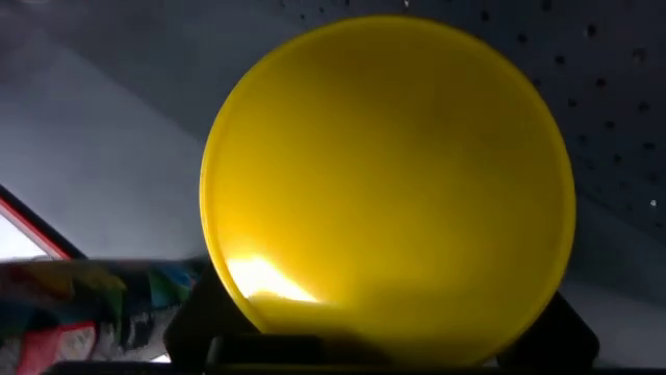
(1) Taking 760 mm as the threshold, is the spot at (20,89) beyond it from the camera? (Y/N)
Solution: N
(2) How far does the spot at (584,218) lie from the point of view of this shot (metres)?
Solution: 0.274 m
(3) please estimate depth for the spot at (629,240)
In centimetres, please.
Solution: 26.8 cm
